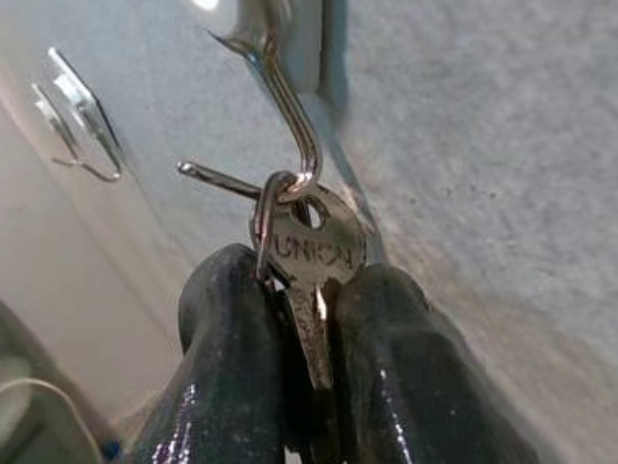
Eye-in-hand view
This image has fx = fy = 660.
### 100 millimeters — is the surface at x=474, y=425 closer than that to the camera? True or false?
True.

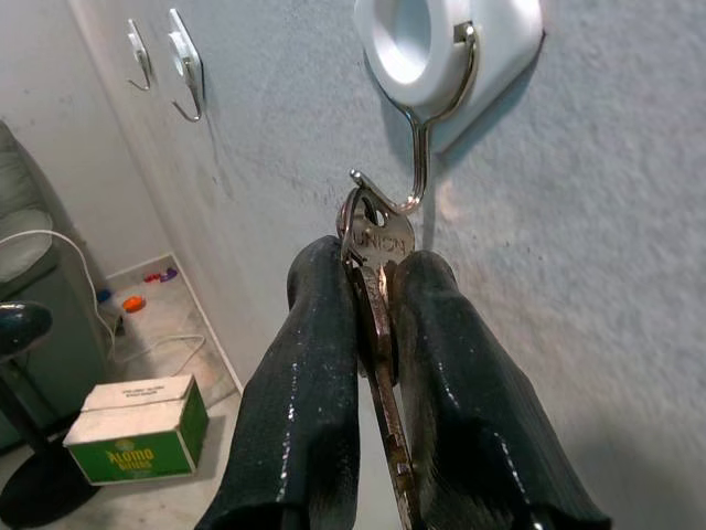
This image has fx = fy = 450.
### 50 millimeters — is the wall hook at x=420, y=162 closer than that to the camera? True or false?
False.

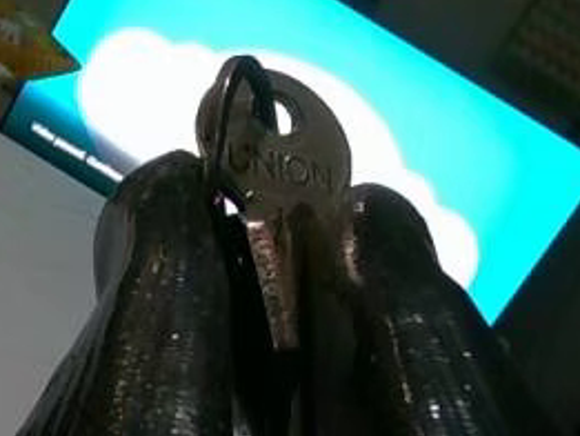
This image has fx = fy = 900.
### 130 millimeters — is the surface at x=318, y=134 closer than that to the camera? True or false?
True.

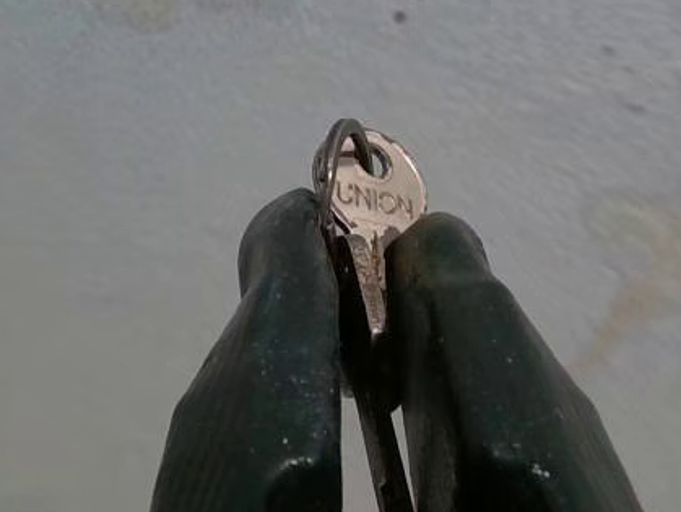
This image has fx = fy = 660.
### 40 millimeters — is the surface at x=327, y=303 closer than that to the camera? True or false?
False.

